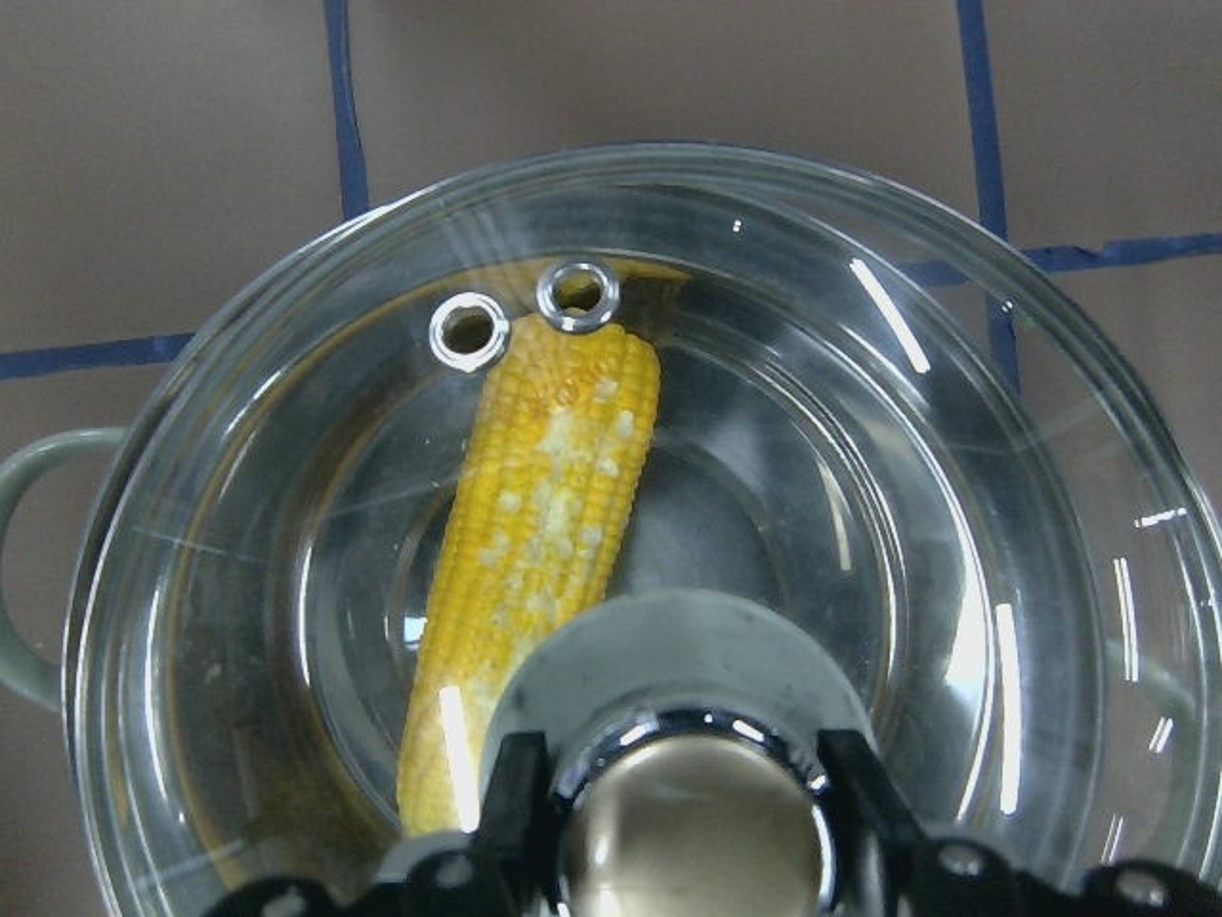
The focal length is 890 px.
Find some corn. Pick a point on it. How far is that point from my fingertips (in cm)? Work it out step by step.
Where the fingertips would meet: pixel (681, 780), depth ≈ 16.0 cm
Corn: pixel (537, 518), depth ≈ 24.0 cm
Ahead = object depth - fingertip depth = 24.0 - 16.0 = 8.0 cm
Right of the fingertips ≈ -3.3 cm
Down from the fingertips ≈ -4.2 cm
Distance = √(ahead² + right² + down²) = √(8.0² + (-3.3)² + (-4.2)²) = 9.6 cm
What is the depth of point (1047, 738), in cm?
21.9
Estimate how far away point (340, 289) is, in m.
0.203
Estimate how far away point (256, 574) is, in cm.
22.5
